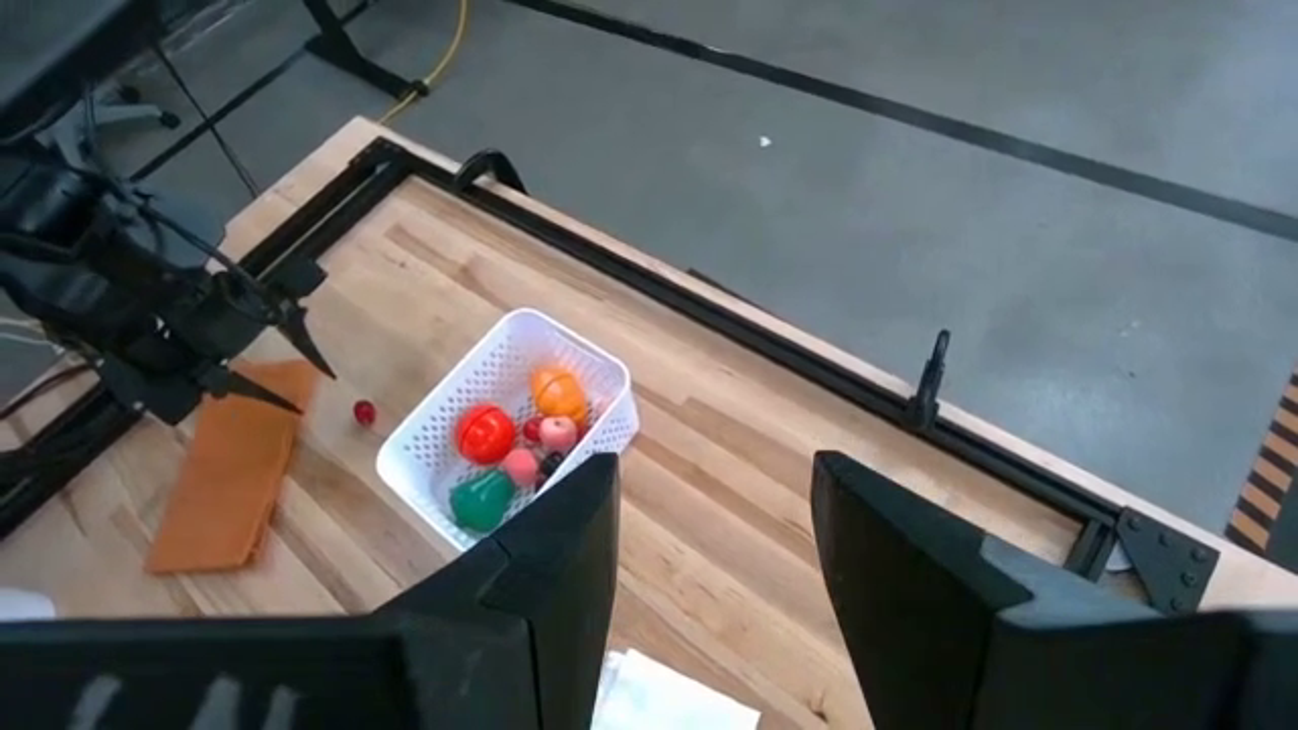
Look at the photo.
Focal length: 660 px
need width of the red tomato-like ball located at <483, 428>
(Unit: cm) 5.1
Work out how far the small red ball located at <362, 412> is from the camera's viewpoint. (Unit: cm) 67.0
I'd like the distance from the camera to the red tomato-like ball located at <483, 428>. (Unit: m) 0.589
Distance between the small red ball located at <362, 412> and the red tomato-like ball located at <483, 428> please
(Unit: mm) 168
